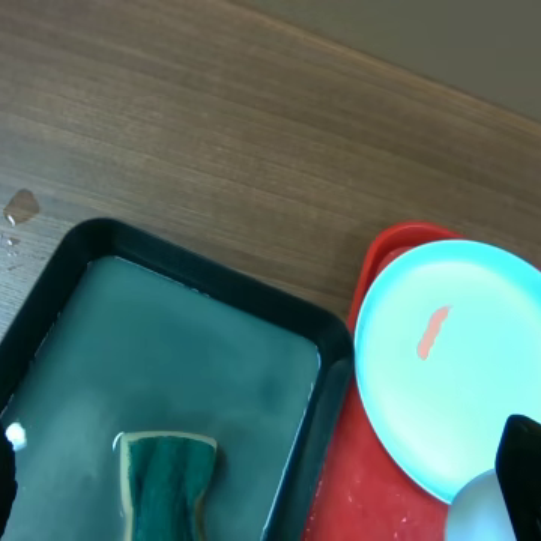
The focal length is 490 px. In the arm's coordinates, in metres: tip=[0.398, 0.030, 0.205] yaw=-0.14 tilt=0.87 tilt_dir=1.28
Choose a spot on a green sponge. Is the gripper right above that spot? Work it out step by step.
Green sponge: pixel (167, 457)
Where the gripper would land: (193, 463)
Error right in the image ≈ -0.015 m
Error up in the image ≈ 0.003 m
Image right, in the arm's axes = (cos(yaw), sin(yaw)) = (cos(-0.14), sin(-0.14)) = (0.990, -0.140)
Image up, in the arm's axes = (-sin(yaw), cos(yaw)) = (0.140, 0.990)
Move = error right × image right + error up × image up = -0.015 × (0.990, -0.140) + 0.003 × (0.140, 0.990) = (-0.014, 0.005) m
Goal = tip + move = (0.398, 0.030) + (-0.014, 0.005) = (0.384, 0.035) m
Length of the move = √((-0.014)² + 0.005²) = 0.015 m
Lined up (within 0.02 m)? 0.015 < 0.02, so yes
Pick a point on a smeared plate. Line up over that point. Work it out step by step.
Smeared plate: pixel (477, 353)
Where the gripper would land: (193, 463)
Error right in the image ≈ 0.199 m
Error up in the image ≈ 0.074 m
Image right, in the arm's axes = (cos(yaw), sin(yaw)) = (cos(-0.14), sin(-0.14)) = (0.990, -0.140)
Image up, in the arm's axes = (-sin(yaw), cos(yaw)) = (0.140, 0.990)
Move = error right × image right + error up × image up = 0.199 × (0.990, -0.140) + 0.074 × (0.140, 0.990) = (0.207, 0.045) m
Goal = tip + move = (0.398, 0.030) + (0.207, 0.045) = (0.605, 0.075) m
Length of the move = √(0.207² + 0.045²) = 0.212 m
Lined up before moving (within 0.02 m)? 0.212 ≥ 0.02, so no
